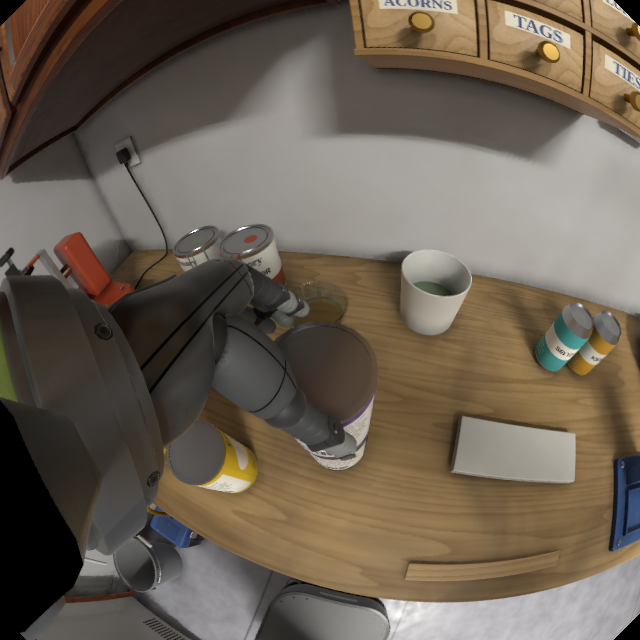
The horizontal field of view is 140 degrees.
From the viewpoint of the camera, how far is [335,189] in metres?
0.46

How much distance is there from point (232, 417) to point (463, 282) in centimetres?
43.0

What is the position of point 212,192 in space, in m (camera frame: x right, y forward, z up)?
(-0.256, 0.537, 0.304)

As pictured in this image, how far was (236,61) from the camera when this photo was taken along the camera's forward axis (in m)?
0.28

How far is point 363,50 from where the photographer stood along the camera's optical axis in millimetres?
146

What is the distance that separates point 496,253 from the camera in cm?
44.5

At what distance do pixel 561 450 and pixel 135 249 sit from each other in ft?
4.24

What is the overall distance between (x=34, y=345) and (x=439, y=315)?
419 millimetres

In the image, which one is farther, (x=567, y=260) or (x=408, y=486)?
(x=567, y=260)

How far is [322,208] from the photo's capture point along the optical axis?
505 mm

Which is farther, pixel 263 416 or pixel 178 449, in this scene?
pixel 178 449

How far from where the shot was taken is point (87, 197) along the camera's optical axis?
0.56m

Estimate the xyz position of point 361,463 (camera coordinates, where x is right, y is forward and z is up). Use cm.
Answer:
(5.5, 30.7, -18.9)

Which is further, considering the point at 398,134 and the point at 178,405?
the point at 398,134

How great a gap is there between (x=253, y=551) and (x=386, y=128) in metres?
0.65

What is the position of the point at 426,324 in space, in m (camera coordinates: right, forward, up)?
(0.173, 0.401, -0.007)

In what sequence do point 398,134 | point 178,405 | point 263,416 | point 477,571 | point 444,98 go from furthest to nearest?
1. point 398,134
2. point 444,98
3. point 477,571
4. point 263,416
5. point 178,405

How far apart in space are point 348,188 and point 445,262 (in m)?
0.23

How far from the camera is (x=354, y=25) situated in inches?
4.95

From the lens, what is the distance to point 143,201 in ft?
1.99

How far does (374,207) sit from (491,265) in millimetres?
282

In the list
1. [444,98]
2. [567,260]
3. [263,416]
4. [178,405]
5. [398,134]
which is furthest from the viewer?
[567,260]

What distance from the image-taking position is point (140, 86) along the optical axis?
1.047ft
